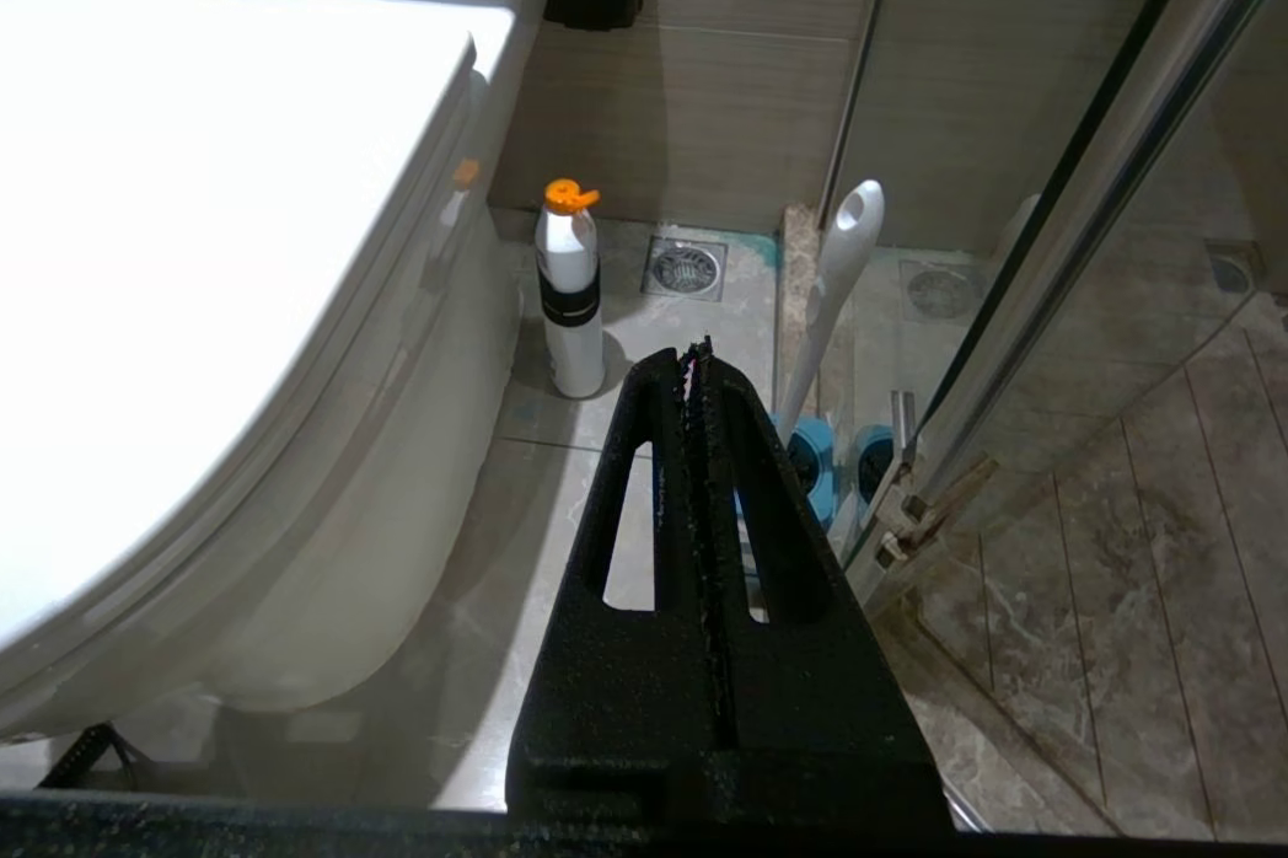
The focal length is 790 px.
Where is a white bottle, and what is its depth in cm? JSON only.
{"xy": [567, 229], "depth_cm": 68.4}
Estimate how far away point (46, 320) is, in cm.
38.7
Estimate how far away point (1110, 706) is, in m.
0.659
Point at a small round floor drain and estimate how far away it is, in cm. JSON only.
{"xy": [681, 266], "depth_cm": 96.9}
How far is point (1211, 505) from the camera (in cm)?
77.2
